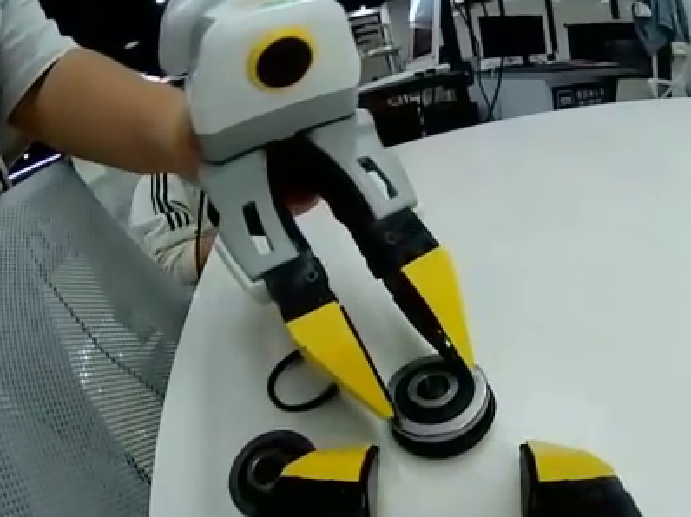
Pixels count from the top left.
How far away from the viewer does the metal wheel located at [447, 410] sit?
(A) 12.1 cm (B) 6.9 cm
A
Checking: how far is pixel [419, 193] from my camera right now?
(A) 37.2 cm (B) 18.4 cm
A
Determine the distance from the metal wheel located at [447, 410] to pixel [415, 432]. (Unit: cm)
1.4 cm
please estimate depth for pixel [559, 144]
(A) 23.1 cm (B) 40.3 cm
B
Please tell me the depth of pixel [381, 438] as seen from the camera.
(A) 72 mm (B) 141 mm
B
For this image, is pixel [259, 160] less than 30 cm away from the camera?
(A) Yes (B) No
A
